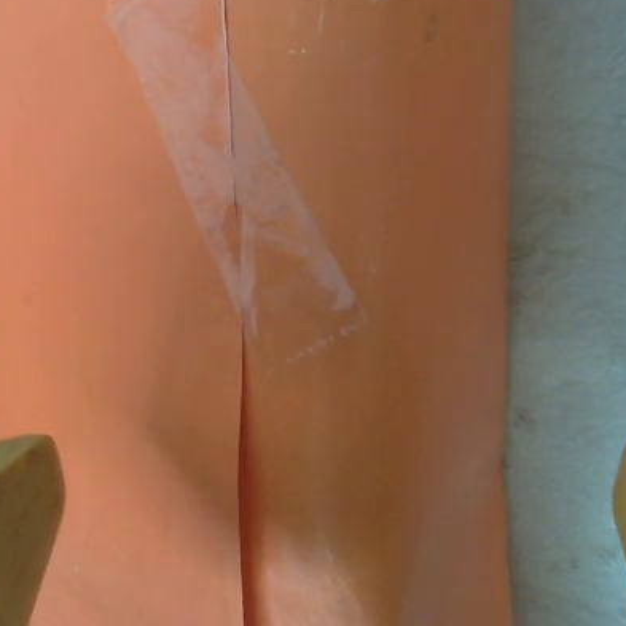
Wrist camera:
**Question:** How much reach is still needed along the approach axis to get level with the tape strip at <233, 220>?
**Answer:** 1.4 cm.

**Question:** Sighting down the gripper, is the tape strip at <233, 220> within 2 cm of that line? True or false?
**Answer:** False.

